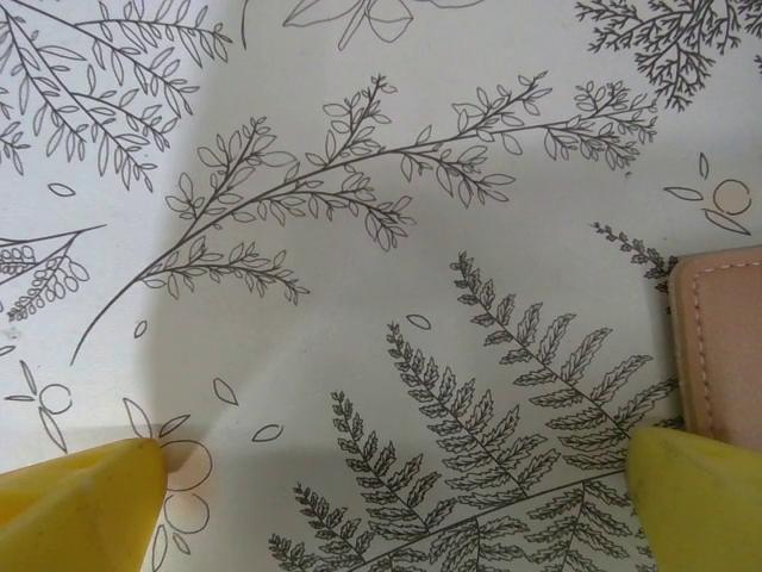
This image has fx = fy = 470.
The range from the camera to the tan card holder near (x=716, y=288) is 8.8cm.
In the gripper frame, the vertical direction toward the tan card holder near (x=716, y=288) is up.
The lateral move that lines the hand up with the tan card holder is 6.2cm to the right.
